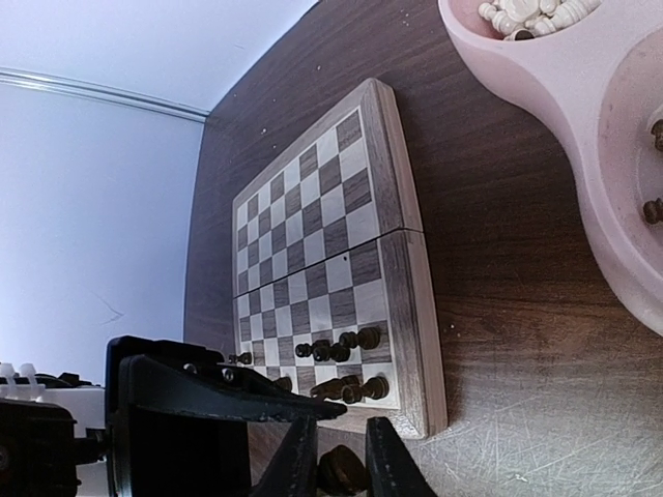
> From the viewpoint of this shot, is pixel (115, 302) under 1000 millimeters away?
Yes.
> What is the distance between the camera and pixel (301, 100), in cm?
It's 42 centimeters away.
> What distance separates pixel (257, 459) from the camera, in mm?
Its depth is about 412 millimeters.
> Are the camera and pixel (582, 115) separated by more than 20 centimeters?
No.
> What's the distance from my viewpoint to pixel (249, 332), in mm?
Roughly 399 millimeters from the viewpoint.
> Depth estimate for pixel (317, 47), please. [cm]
It's about 41 centimeters away.
